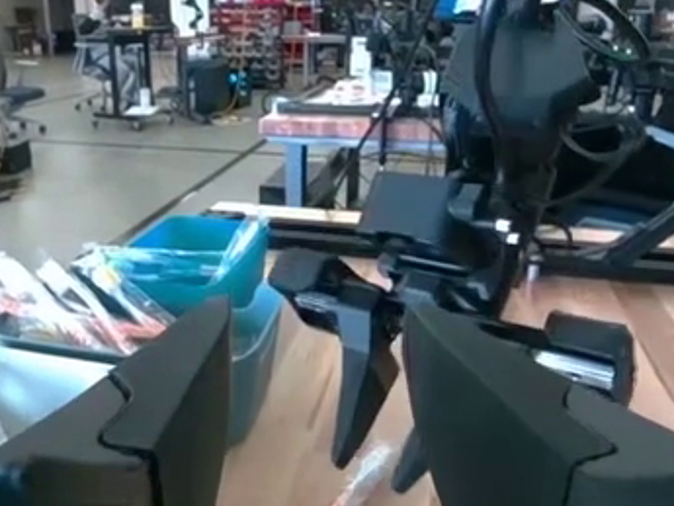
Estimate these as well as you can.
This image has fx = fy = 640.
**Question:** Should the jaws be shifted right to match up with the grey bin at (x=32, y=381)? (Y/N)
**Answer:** N

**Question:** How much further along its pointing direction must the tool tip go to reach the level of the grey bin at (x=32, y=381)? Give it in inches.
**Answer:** roughly 10.4 in

